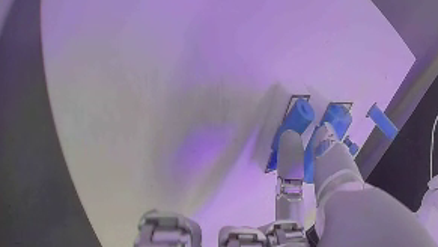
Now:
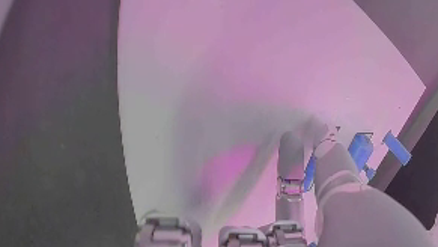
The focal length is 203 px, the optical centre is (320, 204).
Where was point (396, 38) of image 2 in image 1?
[384, 5]
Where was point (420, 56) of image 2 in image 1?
[410, 28]
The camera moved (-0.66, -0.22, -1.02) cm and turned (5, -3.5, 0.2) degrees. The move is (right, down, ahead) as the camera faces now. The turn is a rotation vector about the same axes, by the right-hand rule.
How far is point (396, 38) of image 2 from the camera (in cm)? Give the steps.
Match in image 1: (384, 5)
Lens distortion: too large to triangulate
Depth by eye ≈ 14.6 cm
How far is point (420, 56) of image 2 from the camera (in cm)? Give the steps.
Match in image 1: (410, 28)
Lens distortion: too large to triangulate
Depth by eye ≈ 20.5 cm
